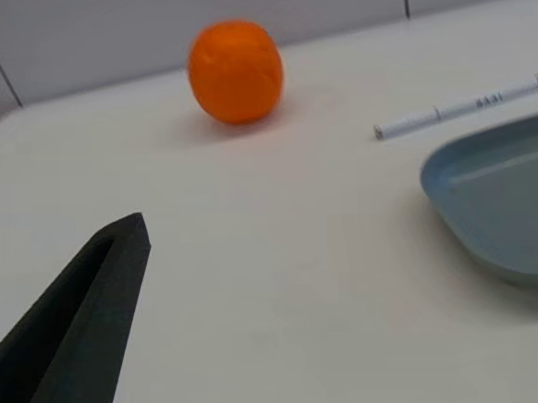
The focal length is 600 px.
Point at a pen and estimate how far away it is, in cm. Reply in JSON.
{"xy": [435, 115], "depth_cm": 43.0}
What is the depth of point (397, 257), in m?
0.33
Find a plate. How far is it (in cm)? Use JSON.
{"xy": [526, 182], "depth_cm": 35.0}
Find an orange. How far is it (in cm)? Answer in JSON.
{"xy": [235, 62], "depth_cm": 43.6}
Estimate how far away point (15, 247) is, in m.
0.40
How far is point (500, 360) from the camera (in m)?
0.27
